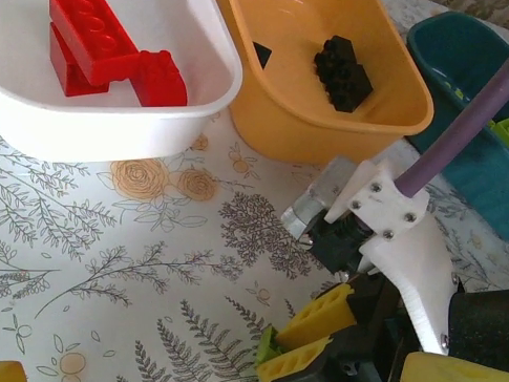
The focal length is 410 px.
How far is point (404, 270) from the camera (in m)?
0.144
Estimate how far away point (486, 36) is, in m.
0.432
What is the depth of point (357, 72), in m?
0.367
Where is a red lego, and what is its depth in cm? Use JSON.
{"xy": [105, 54], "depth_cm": 24.5}
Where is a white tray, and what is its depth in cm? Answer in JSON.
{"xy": [168, 13], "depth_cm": 34.7}
